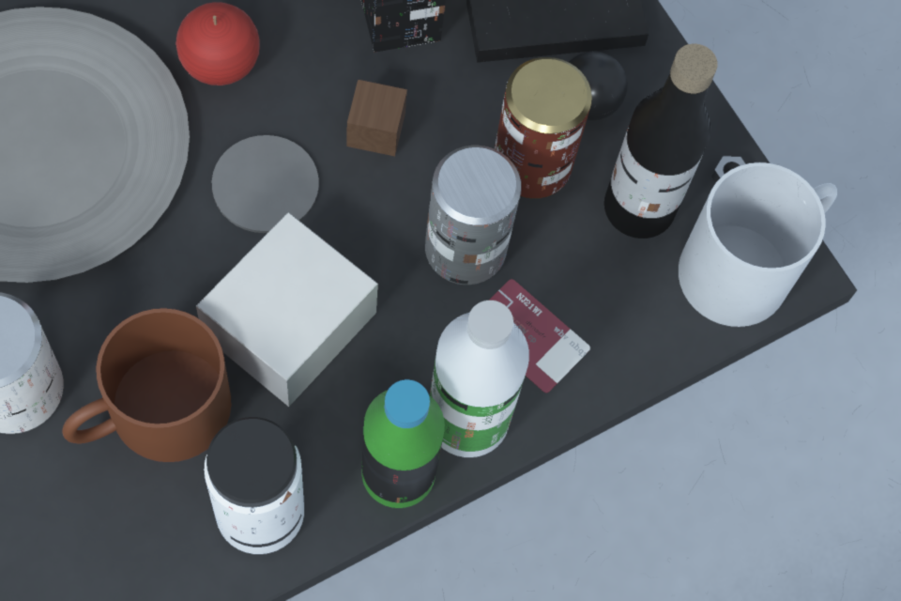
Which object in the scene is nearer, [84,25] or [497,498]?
[84,25]

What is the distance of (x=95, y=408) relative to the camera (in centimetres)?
119.5

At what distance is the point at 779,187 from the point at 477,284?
0.249m

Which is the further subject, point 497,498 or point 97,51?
point 497,498

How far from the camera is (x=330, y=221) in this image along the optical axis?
1.344 meters

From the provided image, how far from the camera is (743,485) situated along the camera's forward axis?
6.353 feet

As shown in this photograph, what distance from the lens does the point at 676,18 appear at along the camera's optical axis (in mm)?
2172

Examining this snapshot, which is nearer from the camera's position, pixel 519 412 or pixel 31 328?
pixel 31 328

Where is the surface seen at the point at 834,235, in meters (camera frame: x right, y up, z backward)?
(0.479, 0.081, -2.067)

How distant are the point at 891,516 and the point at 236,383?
37.63 inches

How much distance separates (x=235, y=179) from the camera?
1.348 meters

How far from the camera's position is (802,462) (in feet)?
6.403

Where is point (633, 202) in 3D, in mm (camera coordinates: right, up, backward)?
(143, 77, -1304)

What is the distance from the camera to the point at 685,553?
74.84 inches

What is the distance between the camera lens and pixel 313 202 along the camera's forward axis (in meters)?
1.345

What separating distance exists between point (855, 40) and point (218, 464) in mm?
1341

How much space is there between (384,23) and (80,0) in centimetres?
26.4
